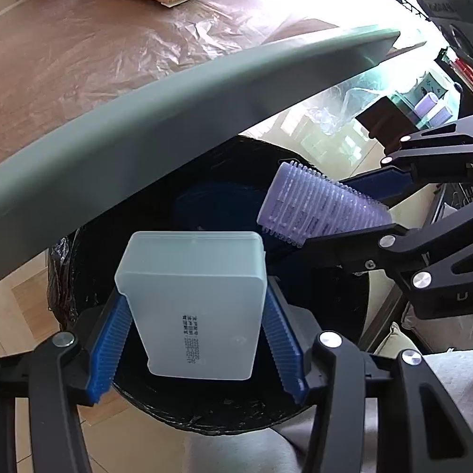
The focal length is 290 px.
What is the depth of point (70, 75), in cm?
9.5
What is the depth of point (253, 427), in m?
0.148
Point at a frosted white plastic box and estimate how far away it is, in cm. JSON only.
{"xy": [193, 289], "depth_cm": 9.2}
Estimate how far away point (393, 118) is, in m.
0.546
